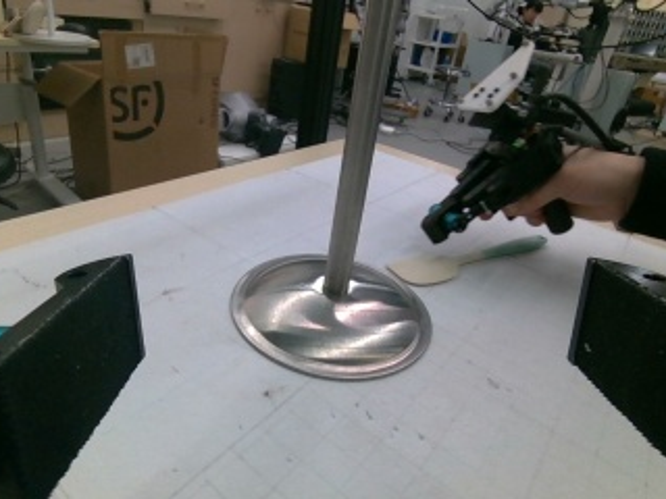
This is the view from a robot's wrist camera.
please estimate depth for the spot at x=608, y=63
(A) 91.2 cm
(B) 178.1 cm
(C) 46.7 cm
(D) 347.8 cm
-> (D) 347.8 cm
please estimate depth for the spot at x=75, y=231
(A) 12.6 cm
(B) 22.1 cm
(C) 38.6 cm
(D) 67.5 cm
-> (C) 38.6 cm
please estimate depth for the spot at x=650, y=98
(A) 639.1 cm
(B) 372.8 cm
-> (B) 372.8 cm
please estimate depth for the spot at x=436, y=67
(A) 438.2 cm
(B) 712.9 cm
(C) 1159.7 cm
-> (A) 438.2 cm
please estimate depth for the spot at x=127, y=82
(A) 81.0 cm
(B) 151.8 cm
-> (B) 151.8 cm
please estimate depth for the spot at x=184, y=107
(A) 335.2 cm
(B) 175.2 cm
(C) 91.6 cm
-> (B) 175.2 cm
